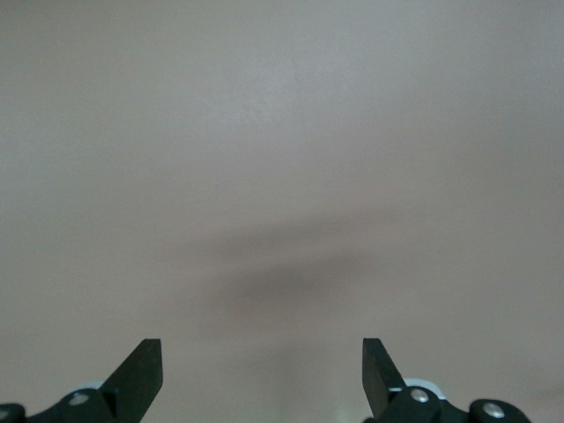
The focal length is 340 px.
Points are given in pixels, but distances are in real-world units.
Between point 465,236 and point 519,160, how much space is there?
0.143 metres

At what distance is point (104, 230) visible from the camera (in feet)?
1.830

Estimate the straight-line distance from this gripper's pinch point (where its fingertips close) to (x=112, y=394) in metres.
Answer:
0.070

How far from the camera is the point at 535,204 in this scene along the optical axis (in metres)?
0.545

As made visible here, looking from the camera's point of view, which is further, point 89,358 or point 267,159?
point 89,358

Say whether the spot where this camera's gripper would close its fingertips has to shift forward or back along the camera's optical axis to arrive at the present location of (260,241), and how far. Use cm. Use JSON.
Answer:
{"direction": "forward", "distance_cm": 39.6}

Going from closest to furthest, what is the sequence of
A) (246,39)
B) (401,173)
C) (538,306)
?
(246,39)
(401,173)
(538,306)

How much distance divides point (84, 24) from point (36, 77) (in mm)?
109

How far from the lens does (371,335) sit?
1.928 feet

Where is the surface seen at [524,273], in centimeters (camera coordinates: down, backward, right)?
(9.8, -56.7, 40.2)

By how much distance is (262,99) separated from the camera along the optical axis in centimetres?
51.6

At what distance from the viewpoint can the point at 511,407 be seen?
9.5cm

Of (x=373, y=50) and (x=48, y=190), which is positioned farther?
(x=48, y=190)

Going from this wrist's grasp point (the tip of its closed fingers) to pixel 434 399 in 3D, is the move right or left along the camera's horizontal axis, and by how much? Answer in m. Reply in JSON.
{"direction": "right", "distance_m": 0.055}

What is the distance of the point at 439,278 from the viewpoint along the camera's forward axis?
0.570 meters

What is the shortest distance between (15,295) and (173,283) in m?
0.275

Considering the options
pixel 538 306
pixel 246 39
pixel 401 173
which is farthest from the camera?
pixel 538 306

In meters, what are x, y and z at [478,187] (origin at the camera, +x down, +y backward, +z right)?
(-0.045, -0.540, 0.309)

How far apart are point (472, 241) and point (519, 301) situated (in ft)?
0.462

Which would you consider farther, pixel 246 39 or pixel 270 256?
pixel 270 256

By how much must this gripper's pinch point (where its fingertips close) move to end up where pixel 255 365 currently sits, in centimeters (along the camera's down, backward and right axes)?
(20.3, -43.7, -4.2)

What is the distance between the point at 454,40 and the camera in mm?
498

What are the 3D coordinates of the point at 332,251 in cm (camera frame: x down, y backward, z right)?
(6.0, -56.2, 7.9)

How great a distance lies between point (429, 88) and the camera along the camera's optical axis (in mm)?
511

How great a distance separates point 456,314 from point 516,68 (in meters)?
0.400

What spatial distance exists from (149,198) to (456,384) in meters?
0.624

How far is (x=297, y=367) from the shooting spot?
1.973 ft
